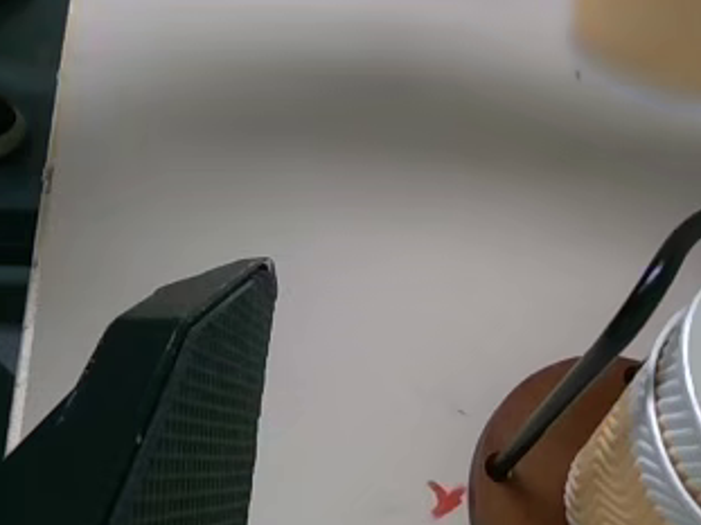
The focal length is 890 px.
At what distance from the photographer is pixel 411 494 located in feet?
0.975

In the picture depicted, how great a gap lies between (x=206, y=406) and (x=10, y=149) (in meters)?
1.293

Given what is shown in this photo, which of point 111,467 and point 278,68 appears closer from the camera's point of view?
point 111,467

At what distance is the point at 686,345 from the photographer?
19.3cm

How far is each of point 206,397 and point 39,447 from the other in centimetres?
1.6

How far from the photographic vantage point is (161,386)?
7.3cm

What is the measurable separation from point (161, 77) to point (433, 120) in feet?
0.372

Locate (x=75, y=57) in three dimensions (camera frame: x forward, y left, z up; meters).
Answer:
(0.369, 0.111, 0.084)

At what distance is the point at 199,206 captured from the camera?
13.35 inches

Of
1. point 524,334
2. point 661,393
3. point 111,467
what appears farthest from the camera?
point 524,334

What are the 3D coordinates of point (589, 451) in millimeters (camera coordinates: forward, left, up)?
(266, -72, -57)

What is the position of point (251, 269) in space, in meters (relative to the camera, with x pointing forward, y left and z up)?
(0.100, 0.011, -0.001)

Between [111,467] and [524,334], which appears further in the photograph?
[524,334]

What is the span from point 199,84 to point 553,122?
0.151 m

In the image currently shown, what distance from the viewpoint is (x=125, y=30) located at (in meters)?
0.378

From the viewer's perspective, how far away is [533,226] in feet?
1.151

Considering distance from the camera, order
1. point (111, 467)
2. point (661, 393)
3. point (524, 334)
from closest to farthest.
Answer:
point (111, 467) < point (661, 393) < point (524, 334)

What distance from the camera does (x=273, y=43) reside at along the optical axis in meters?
0.382

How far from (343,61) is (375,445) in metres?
0.168

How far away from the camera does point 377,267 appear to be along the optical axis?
1.097 ft

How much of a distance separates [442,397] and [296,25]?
179mm

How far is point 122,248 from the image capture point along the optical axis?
1.075ft

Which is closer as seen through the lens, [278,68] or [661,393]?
[661,393]
